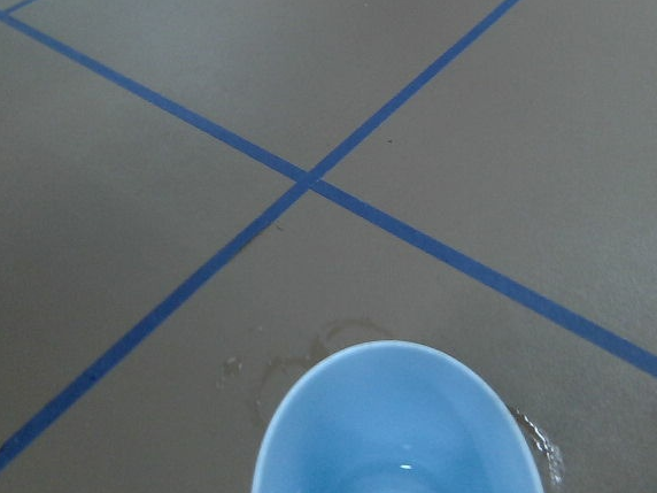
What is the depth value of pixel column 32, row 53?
17.6 inches
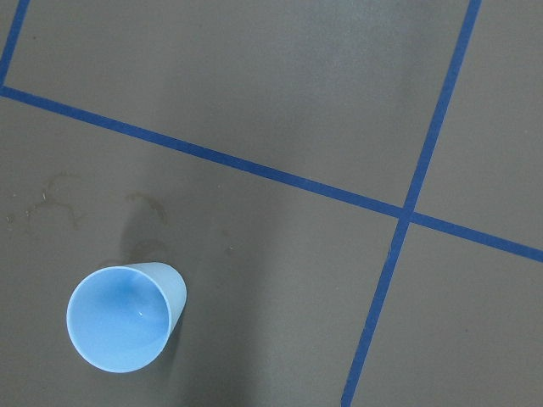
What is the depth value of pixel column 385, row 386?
14.0 inches
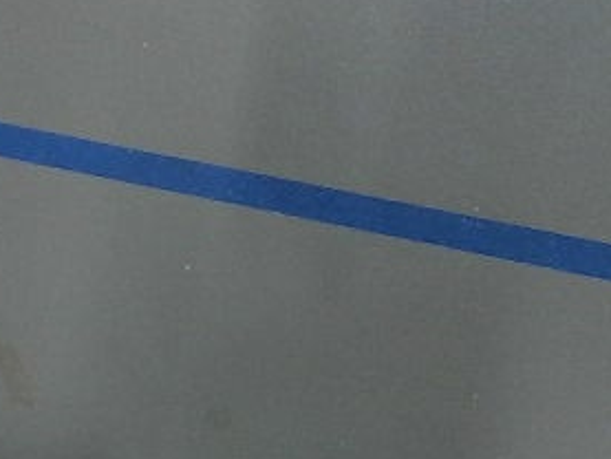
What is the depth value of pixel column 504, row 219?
11.1 inches
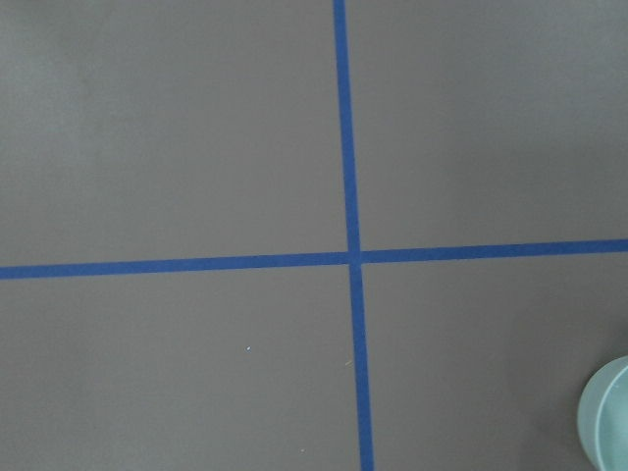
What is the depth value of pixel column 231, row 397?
14.0 inches
